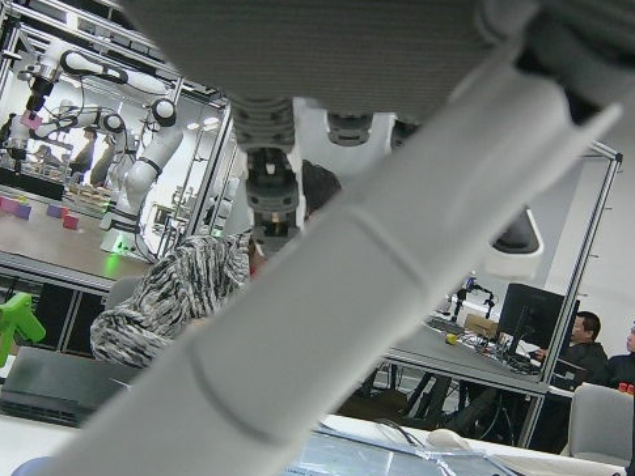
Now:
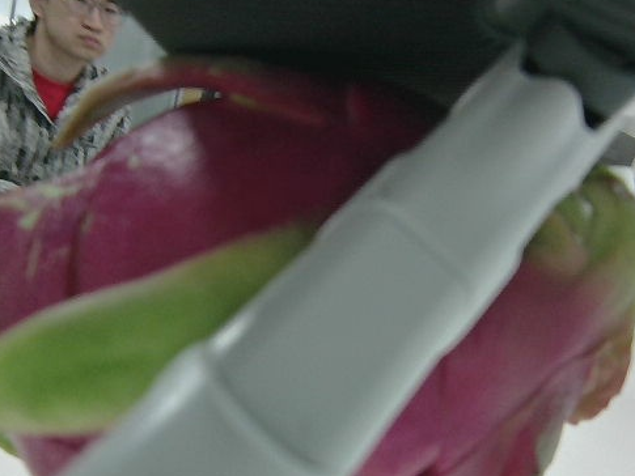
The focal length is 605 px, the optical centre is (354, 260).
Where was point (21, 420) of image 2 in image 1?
out of view
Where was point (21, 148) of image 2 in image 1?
hidden
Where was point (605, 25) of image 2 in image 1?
on the gripper
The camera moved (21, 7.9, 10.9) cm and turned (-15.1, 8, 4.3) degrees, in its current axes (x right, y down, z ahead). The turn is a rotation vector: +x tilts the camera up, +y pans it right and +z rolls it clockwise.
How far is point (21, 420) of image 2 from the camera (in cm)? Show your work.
Match in image 1: out of view, so can't triangulate
Estimated depth ≈ 10.1 cm
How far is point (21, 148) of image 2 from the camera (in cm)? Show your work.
Match in image 1: hidden, so can't triangulate
Estimated depth ≈ 128.9 cm
